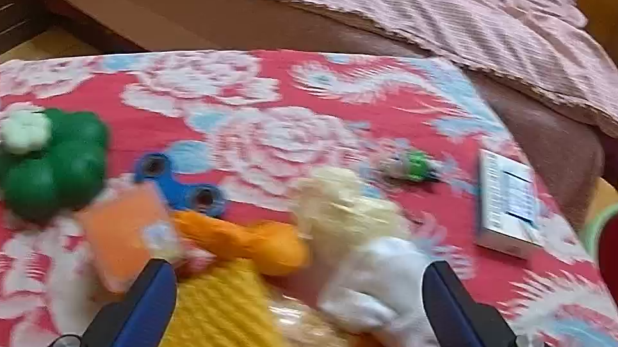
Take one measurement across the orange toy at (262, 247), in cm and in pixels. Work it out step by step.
Physical size ≈ 5.8 cm
Opposite edges: (188, 239), (308, 253)
Size in the image = sqrt((308 - 188)^2 + (253 - 239)^2) = 121 px
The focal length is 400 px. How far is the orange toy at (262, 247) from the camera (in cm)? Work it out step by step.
Depth = focal length * physical size / size in the image = 400 * 5.8 / 121 = 19.2 cm
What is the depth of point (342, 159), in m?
0.299
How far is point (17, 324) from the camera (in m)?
0.165
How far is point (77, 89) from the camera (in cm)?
30.8
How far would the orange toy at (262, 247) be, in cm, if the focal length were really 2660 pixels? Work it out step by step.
Depth = focal length * physical size / size in the image = 2660 * 5.8 / 121 = 127.5 cm
